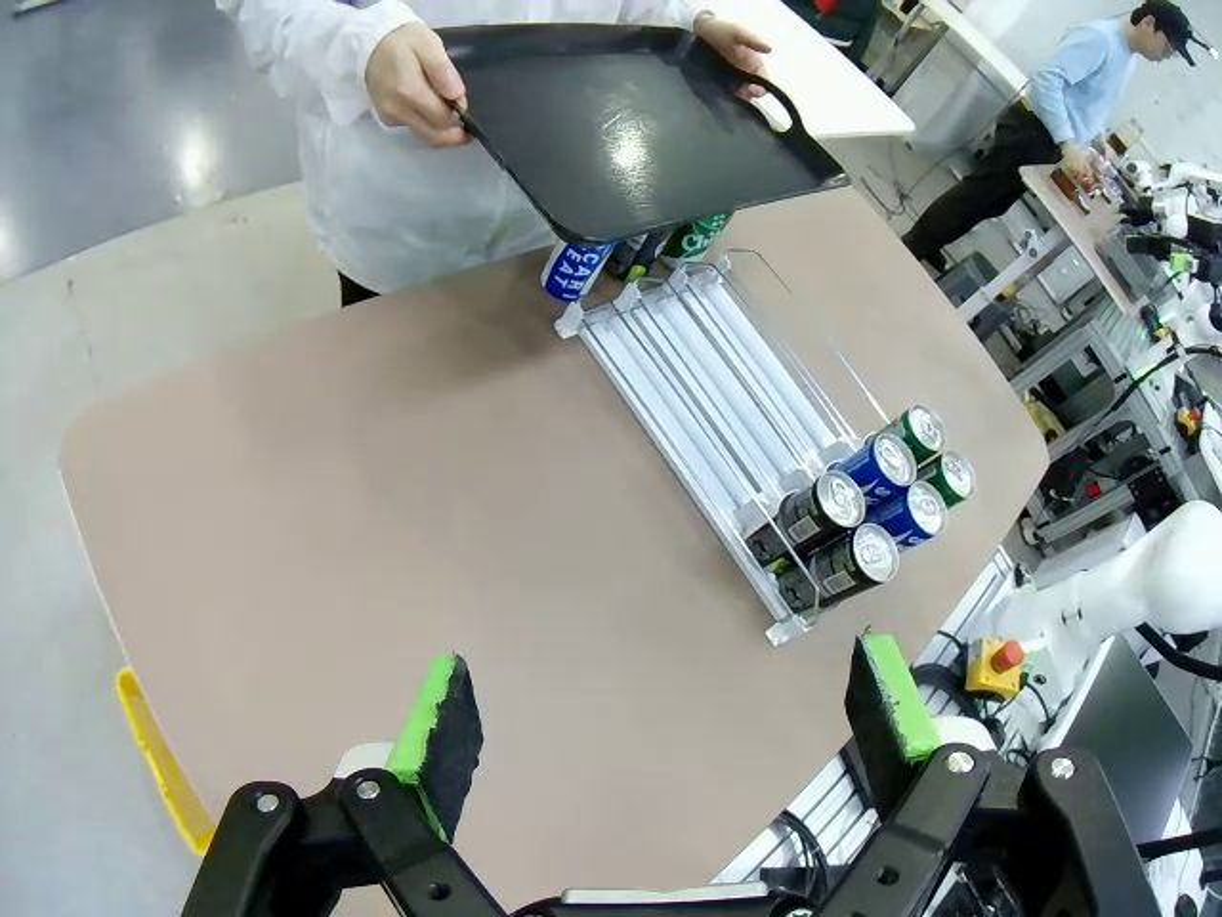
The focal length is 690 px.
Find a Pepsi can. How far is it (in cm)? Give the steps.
Pixel: (884, 467)
Opposite edges: (862, 447), (900, 493)
Size in the image = sqrt((900 - 862)^2 + (493 - 447)^2) = 60 px
Physical size ≈ 5.3 cm
Distance = focal length * physical size / size in the image = 690 * 5.3 / 60 = 61.0 cm
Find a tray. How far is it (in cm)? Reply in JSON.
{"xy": [621, 128], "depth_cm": 55.5}
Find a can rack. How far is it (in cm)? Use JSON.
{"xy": [745, 425], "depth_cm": 72.4}
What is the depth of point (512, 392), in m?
0.629
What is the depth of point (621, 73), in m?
0.596
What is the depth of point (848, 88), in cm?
135.6
